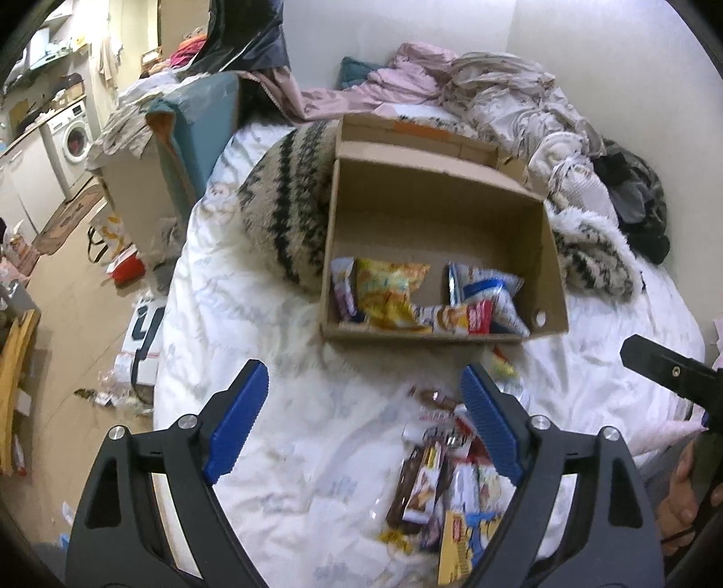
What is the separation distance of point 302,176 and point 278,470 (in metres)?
0.346

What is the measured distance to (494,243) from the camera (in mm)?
396

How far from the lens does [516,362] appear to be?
0.321 m

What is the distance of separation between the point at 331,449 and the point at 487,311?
0.225 m

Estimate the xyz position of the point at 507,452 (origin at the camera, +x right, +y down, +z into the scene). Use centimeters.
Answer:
(4.1, 4.7, 6.2)

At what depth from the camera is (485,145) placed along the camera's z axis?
0.427m

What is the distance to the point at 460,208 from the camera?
35.5 cm

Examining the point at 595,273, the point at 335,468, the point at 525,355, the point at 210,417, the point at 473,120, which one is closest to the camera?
the point at 210,417

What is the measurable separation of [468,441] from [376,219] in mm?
301

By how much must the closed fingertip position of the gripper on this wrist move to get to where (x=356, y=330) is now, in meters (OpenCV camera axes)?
(-0.006, 0.000, 0.107)

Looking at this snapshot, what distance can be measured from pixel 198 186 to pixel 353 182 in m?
0.351

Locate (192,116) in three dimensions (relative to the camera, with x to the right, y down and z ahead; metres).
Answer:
(-0.308, -0.314, 0.360)

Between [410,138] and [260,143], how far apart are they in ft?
1.408

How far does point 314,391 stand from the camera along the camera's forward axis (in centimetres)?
27.4

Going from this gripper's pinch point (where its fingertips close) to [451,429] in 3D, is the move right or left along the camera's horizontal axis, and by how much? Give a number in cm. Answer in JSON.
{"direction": "right", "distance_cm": 9.0}

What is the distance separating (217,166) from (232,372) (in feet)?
1.664

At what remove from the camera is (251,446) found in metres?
0.226

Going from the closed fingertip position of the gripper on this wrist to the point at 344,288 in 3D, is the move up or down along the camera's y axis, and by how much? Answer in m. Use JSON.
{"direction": "up", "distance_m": 0.036}

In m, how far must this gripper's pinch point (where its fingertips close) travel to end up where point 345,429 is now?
0.161

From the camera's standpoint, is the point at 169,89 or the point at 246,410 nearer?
the point at 246,410

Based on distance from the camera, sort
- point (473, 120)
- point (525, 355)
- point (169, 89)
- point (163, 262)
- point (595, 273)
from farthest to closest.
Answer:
point (473, 120), point (163, 262), point (169, 89), point (595, 273), point (525, 355)

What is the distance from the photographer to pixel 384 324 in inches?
11.94

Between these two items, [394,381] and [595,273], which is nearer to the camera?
[394,381]

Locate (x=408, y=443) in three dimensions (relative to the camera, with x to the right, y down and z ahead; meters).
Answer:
(0.046, 0.156, 0.250)

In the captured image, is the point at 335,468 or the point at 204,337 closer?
the point at 335,468

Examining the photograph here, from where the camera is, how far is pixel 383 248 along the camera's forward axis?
369 mm

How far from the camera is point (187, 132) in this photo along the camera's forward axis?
14.31 inches
